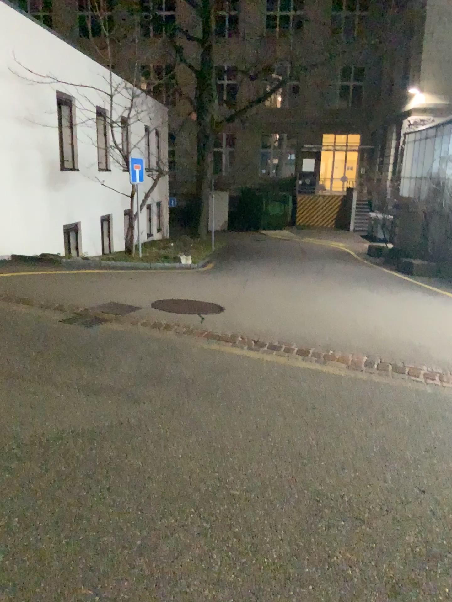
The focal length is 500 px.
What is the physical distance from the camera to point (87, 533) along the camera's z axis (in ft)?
7.59

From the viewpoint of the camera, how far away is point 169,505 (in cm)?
255

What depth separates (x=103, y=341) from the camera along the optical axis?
499cm

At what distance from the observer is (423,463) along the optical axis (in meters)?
3.11

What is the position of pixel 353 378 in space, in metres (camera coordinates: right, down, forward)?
(1.13, 0.74, 4.42)

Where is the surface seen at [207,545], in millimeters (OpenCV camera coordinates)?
(-82, 1153, 2297)

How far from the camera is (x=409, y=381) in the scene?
4.41 metres

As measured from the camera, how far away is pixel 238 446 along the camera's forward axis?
10.4 ft

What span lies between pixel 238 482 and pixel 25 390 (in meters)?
1.87

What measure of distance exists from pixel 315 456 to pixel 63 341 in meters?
2.84

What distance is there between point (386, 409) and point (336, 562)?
1.77 metres

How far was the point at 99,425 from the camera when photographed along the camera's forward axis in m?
3.31

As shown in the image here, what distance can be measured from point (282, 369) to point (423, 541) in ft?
7.34

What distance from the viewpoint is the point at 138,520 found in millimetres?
2430

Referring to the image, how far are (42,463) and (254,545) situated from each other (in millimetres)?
1301

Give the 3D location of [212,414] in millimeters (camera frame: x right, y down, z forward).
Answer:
(-95, 860, 3602)

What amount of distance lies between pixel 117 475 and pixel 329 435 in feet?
4.72

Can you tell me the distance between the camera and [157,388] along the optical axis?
13.1 feet
